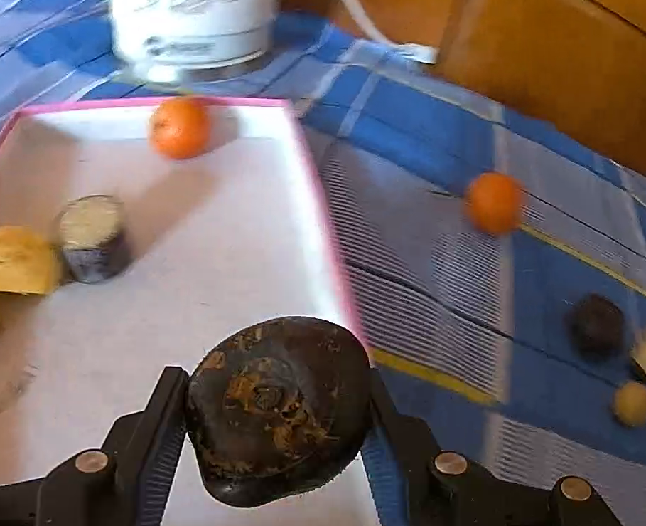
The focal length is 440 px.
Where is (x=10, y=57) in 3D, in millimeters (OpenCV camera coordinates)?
(-290, -199, 302)

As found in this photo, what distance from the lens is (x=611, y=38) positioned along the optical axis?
1.201 ft

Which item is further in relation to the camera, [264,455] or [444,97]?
[444,97]

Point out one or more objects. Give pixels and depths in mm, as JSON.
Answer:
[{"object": "large dark brown fruit", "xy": [280, 406], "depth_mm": 95}, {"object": "loose orange", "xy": [494, 202], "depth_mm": 266}, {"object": "pink-rimmed white tray", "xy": [202, 264], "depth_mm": 209}]

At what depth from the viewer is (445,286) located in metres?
0.242

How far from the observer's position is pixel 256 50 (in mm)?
352

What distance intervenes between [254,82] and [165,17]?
95 mm

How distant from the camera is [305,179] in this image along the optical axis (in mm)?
227

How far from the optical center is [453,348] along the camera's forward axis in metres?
0.214

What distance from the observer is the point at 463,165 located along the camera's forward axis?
33.2 cm

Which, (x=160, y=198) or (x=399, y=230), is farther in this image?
(x=399, y=230)

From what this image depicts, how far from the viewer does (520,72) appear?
0.437 meters

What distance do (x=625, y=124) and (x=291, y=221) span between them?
1.518ft

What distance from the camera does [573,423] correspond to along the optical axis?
0.662 feet

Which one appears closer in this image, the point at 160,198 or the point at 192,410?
the point at 192,410

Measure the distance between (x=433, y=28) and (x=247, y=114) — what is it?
29.2 cm

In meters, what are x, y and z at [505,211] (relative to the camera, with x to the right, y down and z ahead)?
(0.119, -0.033, 0.264)

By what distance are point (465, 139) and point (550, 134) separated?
142mm
